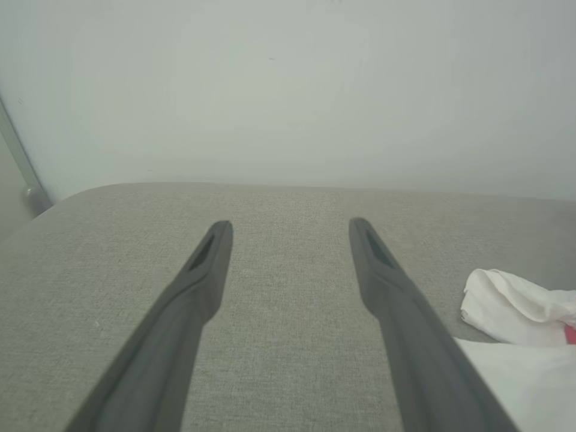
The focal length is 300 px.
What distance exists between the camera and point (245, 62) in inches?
20.14

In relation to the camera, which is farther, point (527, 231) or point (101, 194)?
point (101, 194)

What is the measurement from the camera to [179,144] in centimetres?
61.4

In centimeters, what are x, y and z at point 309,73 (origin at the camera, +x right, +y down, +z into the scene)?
(3.7, -25.2, 51.1)

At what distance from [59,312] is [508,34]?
70.0 centimetres

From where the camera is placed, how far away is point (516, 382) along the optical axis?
0.628 feet

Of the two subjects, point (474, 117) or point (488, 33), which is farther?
point (474, 117)

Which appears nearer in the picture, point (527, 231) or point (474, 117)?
point (527, 231)

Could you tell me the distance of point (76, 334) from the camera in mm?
233

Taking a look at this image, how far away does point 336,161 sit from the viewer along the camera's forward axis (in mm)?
597

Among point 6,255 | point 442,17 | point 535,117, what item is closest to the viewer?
point 6,255

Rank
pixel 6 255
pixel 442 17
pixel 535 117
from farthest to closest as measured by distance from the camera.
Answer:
pixel 535 117 → pixel 442 17 → pixel 6 255

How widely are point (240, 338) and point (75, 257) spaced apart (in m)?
0.209

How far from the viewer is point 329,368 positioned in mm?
204

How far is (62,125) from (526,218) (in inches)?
32.98

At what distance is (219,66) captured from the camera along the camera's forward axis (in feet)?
1.704

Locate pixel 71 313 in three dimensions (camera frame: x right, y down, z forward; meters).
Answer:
(-0.180, 0.081, 0.251)

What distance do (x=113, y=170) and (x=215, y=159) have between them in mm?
241

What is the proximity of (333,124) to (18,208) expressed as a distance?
713 millimetres

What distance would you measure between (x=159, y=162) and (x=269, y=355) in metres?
0.546

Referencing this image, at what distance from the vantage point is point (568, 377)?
18.6 cm

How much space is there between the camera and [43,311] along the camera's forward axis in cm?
25.4

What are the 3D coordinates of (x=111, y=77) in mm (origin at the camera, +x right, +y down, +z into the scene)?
(-329, -259, 548)
